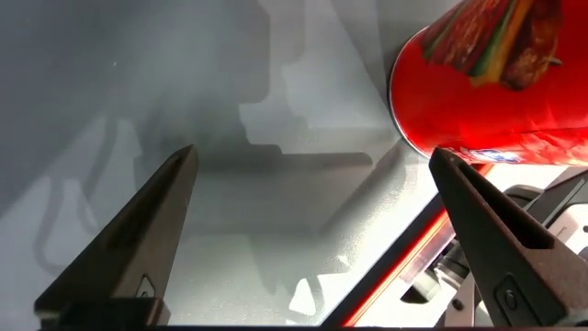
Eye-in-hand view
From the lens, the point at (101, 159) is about 0.137 metres away.
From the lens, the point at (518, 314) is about 0.078 metres away.
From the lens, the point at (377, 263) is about 0.147 metres away.
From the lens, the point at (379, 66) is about 0.144 metres away.
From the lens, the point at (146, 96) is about 0.138 metres away.
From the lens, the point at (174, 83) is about 0.138 metres away.
